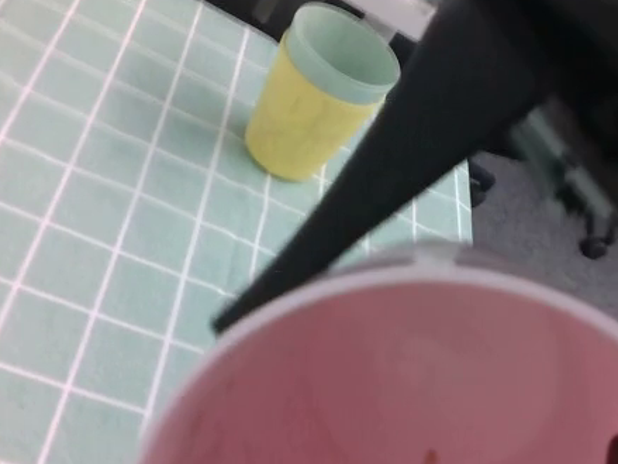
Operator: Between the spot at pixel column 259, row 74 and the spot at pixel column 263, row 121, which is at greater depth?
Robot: The spot at pixel column 259, row 74
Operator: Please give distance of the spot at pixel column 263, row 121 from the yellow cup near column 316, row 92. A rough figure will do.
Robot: 54 millimetres
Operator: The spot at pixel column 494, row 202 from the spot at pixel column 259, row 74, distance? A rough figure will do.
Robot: 1507 millimetres
